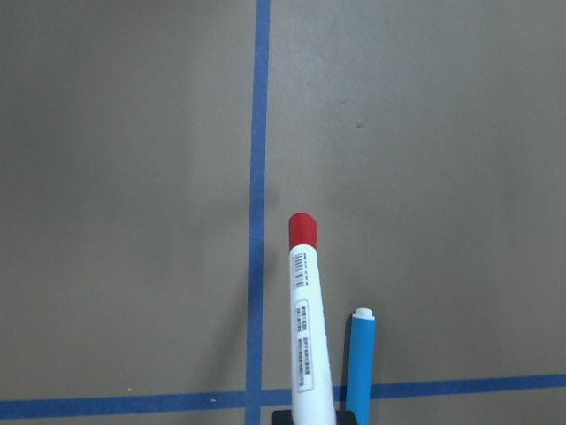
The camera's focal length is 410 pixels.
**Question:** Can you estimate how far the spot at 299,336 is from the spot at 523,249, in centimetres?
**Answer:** 24.7

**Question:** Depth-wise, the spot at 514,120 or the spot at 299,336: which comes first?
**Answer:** spot at 299,336

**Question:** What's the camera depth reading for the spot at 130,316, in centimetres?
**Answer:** 24.6

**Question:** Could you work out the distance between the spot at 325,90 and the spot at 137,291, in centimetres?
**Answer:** 18.7

